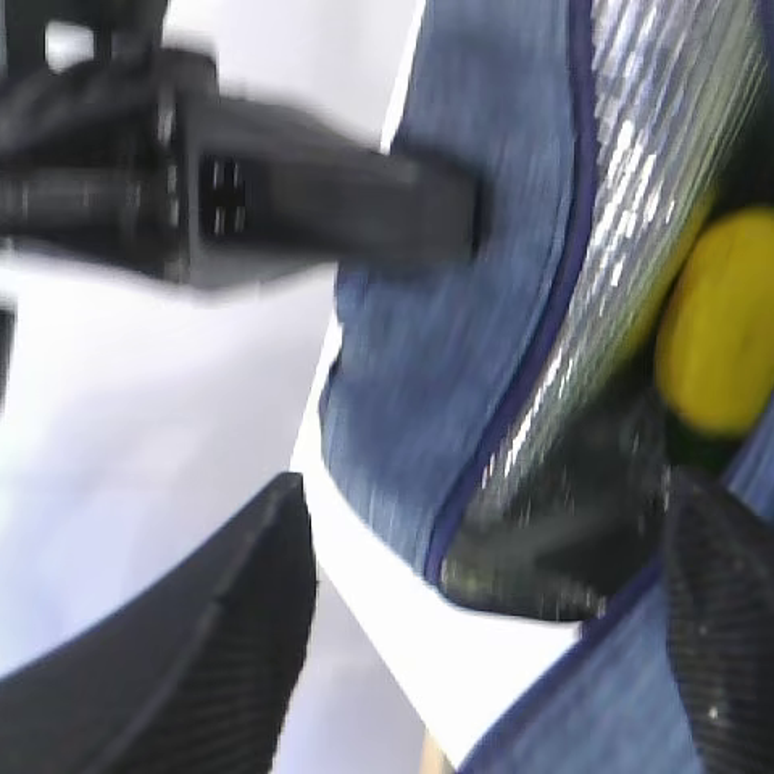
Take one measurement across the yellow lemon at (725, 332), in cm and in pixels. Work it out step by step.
Actual size ≈ 6.3 cm
Edge pixels: (696, 430), (764, 209)
Size in the image = √((764 - 696)² + (430 - 209)²) = 231 px
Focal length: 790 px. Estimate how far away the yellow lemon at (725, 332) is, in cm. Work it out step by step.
Depth = focal length · actual size / size in the image = 790 · 6.3 / 231 = 21.5 cm
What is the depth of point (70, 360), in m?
0.599
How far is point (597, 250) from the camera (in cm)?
18.0
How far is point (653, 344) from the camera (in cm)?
22.2
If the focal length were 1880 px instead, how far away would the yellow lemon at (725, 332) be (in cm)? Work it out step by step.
Depth = focal length · actual size / size in the image = 1880 · 6.3 / 231 = 51.3 cm
